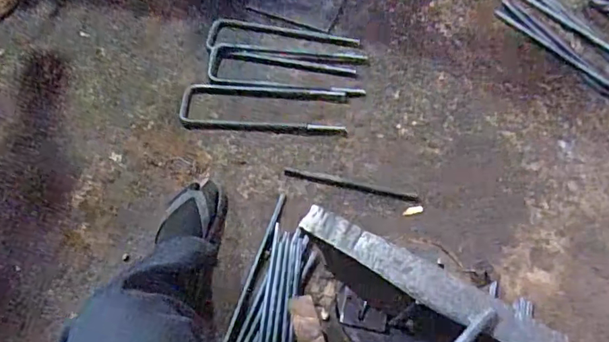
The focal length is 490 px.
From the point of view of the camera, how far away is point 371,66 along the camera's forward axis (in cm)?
116.7

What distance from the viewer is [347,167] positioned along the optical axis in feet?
3.38

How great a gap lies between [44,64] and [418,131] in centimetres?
88.0

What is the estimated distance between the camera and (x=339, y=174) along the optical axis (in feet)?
3.35

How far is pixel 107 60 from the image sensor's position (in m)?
1.17

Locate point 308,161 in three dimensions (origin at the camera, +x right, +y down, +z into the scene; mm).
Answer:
(9, -19, 1030)

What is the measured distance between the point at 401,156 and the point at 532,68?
427mm

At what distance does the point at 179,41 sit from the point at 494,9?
801 millimetres

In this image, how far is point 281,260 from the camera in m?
0.90

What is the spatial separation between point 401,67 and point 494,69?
0.738ft

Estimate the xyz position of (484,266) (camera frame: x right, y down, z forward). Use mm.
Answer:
(287, 152, 780)

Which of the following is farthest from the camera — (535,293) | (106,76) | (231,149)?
(106,76)

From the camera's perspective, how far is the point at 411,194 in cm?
100.0

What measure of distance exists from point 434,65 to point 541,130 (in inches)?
11.12

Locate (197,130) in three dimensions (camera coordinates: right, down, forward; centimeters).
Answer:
(-23.2, -8.8, 106.0)

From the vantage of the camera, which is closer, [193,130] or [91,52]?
[193,130]

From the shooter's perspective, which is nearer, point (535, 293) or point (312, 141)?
point (535, 293)

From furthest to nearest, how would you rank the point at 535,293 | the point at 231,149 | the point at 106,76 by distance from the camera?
the point at 106,76
the point at 231,149
the point at 535,293

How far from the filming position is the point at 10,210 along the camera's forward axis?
939 millimetres

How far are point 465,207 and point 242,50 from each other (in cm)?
62.4

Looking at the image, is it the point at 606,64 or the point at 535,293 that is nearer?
the point at 535,293

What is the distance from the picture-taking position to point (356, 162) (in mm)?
1037

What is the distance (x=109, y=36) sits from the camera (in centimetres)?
121.0
